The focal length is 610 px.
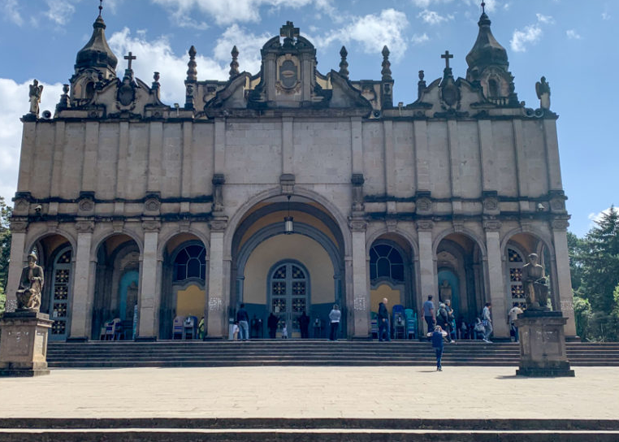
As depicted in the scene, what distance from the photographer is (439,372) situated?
1664 centimetres

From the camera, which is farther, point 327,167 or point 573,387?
point 327,167

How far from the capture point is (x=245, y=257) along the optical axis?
30202 millimetres

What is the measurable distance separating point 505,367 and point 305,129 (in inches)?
574

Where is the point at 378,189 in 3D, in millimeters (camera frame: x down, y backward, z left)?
(-1444, -28486, -3182)

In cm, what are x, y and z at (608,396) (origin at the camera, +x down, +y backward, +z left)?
(294, -1058, -499)

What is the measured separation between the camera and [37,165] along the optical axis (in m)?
28.4

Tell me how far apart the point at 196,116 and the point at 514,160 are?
49.9 feet

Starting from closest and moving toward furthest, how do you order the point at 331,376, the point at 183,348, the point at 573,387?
the point at 573,387, the point at 331,376, the point at 183,348

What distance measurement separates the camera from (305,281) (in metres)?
31.1

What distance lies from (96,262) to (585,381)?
2123 centimetres

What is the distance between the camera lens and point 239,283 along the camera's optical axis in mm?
29580

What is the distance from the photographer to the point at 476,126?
29605 millimetres

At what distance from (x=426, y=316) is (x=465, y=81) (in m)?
12.9

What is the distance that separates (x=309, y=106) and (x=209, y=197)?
638 cm

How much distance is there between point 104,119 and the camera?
29.0m

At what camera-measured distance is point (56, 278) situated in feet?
95.8

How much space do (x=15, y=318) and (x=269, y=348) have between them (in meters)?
8.77

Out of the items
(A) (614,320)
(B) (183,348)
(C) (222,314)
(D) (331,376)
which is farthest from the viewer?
(A) (614,320)

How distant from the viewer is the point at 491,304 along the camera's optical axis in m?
26.8

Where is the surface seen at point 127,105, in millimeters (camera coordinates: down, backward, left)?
(-5648, -29461, 8855)

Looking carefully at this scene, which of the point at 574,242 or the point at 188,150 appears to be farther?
the point at 574,242
